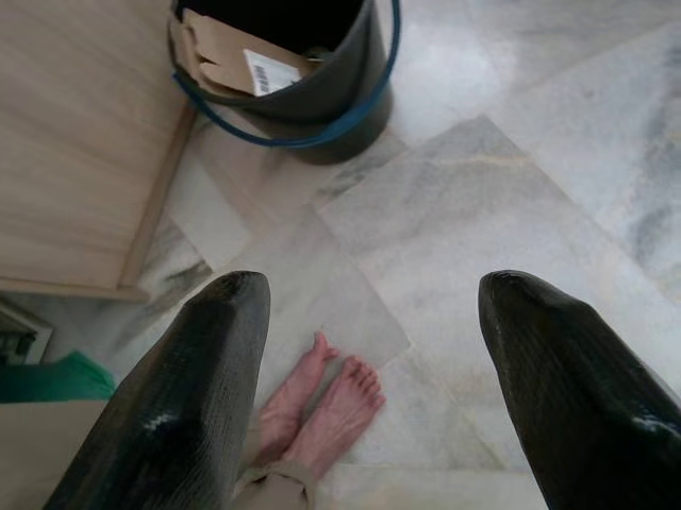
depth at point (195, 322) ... 3 inches.
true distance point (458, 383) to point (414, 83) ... 21 inches.
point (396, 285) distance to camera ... 28 inches.
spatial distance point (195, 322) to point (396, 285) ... 26 inches.
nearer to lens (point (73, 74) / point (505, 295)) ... Point (505, 295).
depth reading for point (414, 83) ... 31 inches.
